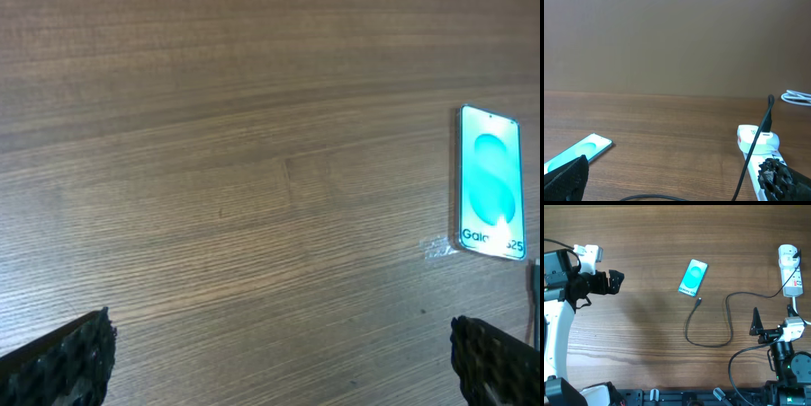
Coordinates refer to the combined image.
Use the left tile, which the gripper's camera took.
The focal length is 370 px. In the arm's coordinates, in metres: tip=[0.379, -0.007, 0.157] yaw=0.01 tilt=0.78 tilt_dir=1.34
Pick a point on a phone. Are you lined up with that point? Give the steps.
Phone: at (491, 183)
Spot straight below the gripper: (231, 322)
Offset right in the picture ≈ 0.234 m
Offset up in the picture ≈ 0.127 m
Picture right, in the arm's axes = (cos(yaw), sin(yaw)) = (cos(0.01), sin(0.01)) = (1.000, 0.010)
Picture up, in the arm's axes = (-sin(yaw), cos(yaw)) = (-0.010, 1.000)
Move = offset right · picture right + offset up · picture up = 0.234 · (1.000, 0.010) + 0.127 · (-0.010, 1.000) = (0.233, 0.129) m
Target = tip + move = (0.379, -0.007) + (0.233, 0.129) = (0.612, 0.122) m
Length of the move = √(0.233² + 0.129²) = 0.266 m
Lined up (within 0.02 m)? 0.266 ≥ 0.02, so no
